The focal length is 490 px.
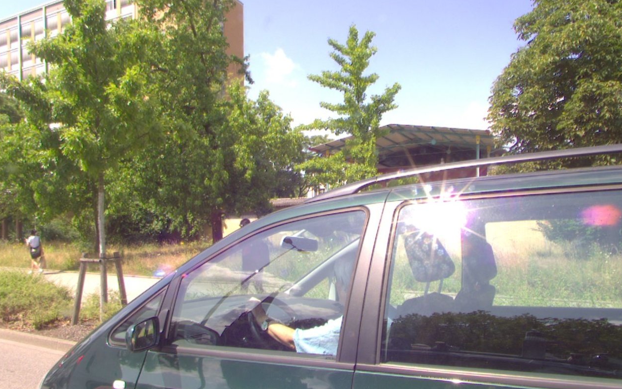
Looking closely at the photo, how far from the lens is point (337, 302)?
3.34m

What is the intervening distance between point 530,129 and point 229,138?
42.2ft

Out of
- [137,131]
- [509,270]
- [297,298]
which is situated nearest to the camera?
[509,270]

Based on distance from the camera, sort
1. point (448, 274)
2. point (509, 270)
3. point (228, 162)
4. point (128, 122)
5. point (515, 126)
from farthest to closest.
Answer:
point (228, 162) > point (515, 126) > point (128, 122) > point (448, 274) > point (509, 270)

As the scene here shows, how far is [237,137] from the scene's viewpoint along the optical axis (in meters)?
19.8

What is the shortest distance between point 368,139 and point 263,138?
3.64 meters

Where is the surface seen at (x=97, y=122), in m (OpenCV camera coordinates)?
(-3.50, -1.13, 8.08)

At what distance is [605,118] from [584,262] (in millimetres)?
13021

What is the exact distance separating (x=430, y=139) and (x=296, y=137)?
31825 millimetres

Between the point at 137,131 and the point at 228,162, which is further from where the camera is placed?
the point at 228,162

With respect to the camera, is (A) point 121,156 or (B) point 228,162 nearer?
(A) point 121,156

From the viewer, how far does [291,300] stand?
3549mm

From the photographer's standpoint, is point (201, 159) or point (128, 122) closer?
point (128, 122)

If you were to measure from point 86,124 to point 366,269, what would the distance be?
24.1 feet

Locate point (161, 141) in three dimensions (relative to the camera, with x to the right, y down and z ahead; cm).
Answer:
(-262, -88, 860)

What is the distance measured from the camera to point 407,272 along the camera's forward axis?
165 cm

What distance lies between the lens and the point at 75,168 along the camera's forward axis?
7.71 meters

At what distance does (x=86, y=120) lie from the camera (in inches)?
312

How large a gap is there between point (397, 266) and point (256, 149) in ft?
61.5

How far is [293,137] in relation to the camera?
1792cm

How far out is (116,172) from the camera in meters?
8.95

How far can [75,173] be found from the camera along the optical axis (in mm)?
7814

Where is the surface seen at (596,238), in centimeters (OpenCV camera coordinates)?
(80, 12, 136)
